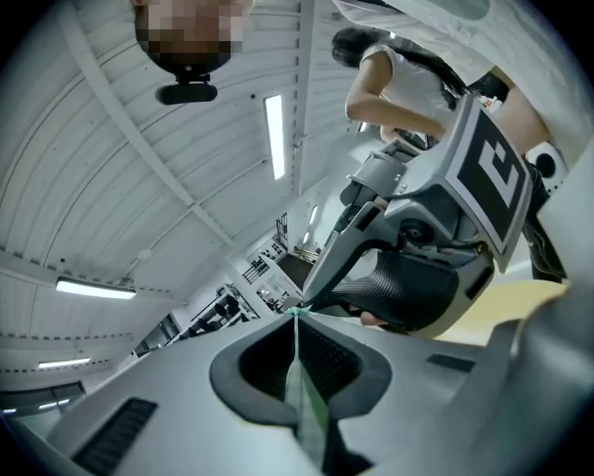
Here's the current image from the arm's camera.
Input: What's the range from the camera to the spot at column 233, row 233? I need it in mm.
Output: About 3102 millimetres.
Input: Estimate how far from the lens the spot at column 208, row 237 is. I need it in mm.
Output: About 2548 millimetres.
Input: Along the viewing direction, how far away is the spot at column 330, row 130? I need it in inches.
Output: About 110.9 inches.
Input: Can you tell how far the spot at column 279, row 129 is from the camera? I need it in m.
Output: About 1.559 metres.
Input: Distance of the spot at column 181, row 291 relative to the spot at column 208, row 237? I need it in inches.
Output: About 59.7 inches.
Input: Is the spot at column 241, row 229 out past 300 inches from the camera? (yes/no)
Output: No.
